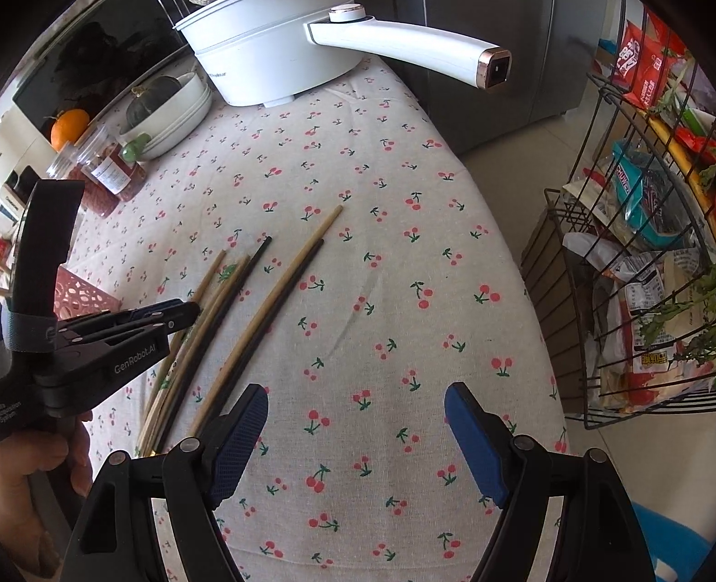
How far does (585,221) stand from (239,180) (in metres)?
0.39

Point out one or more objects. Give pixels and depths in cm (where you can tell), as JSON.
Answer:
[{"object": "black wire rack", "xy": [630, 266]}, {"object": "chopsticks", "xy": [264, 312], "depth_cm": 18.2}, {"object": "white electric pot", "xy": [264, 51]}, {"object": "long handle", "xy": [402, 46]}]

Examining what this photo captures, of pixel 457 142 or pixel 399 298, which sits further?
pixel 457 142

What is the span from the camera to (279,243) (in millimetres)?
210

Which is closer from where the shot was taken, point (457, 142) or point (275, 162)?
point (275, 162)

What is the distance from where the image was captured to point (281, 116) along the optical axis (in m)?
0.29

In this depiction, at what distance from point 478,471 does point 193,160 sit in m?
0.40

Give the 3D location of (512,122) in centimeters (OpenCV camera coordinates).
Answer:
(40.1, -45.3, 56.3)

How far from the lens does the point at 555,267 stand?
29.8cm

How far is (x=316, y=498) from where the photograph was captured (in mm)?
130

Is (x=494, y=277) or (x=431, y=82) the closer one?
(x=494, y=277)

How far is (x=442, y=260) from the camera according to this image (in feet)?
0.58

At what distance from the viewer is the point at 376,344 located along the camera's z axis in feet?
0.54

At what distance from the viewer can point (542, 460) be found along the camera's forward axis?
0.06 meters

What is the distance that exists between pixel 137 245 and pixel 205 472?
30.6 cm

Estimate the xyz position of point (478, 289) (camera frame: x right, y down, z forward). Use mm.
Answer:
(75, -2, 165)

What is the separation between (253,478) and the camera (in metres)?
0.14

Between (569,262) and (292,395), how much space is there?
32.4 cm
